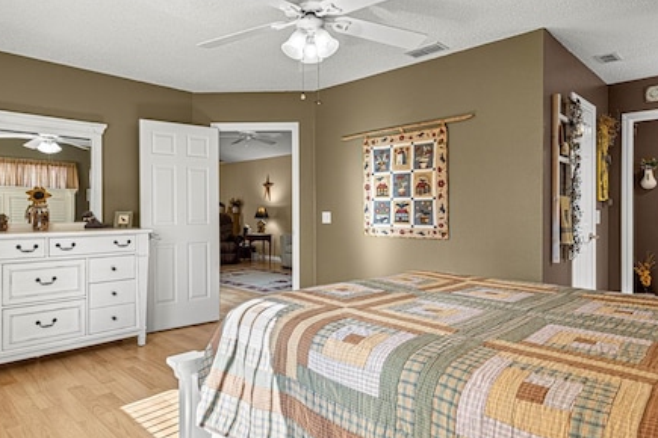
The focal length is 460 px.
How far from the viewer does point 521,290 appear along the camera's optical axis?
226cm

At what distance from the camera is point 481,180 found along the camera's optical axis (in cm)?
372

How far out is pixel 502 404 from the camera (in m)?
1.08

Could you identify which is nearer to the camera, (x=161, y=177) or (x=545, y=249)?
(x=545, y=249)

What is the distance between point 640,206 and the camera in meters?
5.28

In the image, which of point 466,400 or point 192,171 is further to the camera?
point 192,171

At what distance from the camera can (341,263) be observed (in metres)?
4.78

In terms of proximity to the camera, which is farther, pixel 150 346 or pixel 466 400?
pixel 150 346

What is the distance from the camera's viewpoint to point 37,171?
12.1 feet

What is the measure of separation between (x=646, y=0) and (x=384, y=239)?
8.20ft

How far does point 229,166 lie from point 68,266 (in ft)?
26.5

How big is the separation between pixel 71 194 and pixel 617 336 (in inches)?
156

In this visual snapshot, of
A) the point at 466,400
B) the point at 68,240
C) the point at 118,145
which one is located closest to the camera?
the point at 466,400

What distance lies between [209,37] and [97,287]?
214 cm

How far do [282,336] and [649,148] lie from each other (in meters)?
5.24

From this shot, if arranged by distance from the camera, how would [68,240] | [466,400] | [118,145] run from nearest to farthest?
1. [466,400]
2. [68,240]
3. [118,145]

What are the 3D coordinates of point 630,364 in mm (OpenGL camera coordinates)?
(732, -356, -1213)

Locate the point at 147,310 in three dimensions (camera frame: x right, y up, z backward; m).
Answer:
(-1.71, -0.86, -4.25)

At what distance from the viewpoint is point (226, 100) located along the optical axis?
480cm

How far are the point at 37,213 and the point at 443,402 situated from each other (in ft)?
12.1

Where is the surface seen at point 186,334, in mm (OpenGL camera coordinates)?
(-1332, -1075, -4259)

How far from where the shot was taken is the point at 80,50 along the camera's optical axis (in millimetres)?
3448

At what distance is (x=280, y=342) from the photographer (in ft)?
5.07
